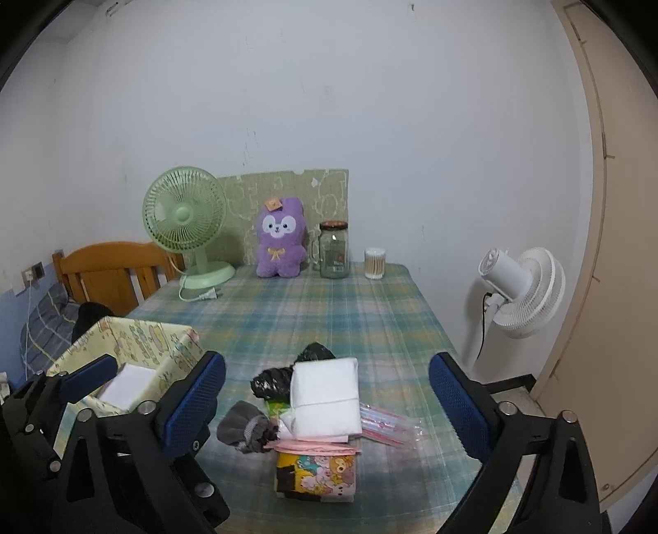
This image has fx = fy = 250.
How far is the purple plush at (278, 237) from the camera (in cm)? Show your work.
Real size: about 12.0 cm
Edges: (258, 237), (303, 237)
Size in the image = 303 - 258 = 45 px
Depth = focal length * real size / size in the image = 250 * 12.0 / 45 = 66.7 cm
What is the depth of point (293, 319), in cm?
47.9
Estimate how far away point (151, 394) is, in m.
0.183
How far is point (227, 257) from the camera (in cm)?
76.4
